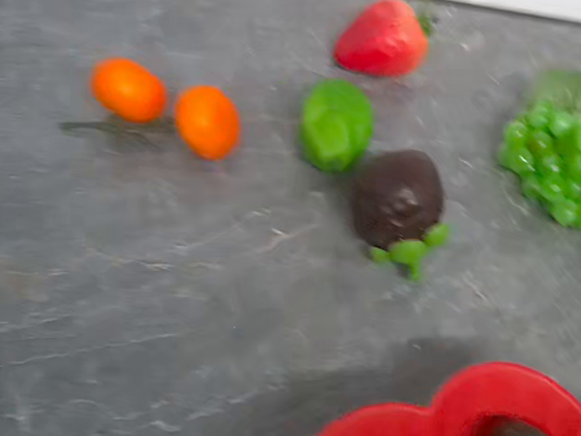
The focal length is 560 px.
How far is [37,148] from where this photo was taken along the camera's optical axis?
0.375 m

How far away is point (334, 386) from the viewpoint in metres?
0.310

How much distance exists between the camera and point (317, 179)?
1.275ft

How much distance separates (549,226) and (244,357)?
235mm

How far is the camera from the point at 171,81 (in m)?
0.422

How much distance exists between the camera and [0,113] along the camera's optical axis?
385 mm

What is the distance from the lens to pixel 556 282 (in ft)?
1.188

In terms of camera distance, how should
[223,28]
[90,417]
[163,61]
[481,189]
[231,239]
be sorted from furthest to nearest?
[223,28] → [163,61] → [481,189] → [231,239] → [90,417]

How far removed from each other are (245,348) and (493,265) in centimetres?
17.0

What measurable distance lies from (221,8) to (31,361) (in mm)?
289

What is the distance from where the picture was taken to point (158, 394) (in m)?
0.301

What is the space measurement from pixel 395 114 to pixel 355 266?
0.139 metres

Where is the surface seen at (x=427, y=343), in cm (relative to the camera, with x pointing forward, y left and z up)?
(32.9, -8.3, -7.0)

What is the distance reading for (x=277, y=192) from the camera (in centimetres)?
37.7

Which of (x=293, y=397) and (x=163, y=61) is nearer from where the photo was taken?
(x=293, y=397)

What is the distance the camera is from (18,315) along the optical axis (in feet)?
1.037

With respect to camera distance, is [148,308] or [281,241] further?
[281,241]

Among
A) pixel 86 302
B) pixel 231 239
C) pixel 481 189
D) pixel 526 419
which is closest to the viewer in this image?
pixel 526 419

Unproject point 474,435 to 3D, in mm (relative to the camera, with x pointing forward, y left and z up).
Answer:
(265, -90, -98)

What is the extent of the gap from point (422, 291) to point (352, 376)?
0.070m

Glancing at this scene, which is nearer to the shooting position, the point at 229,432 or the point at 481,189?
the point at 229,432

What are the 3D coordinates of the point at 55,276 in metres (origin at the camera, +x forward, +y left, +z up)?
(0.330, 0.117, -0.027)

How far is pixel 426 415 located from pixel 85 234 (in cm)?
20.9
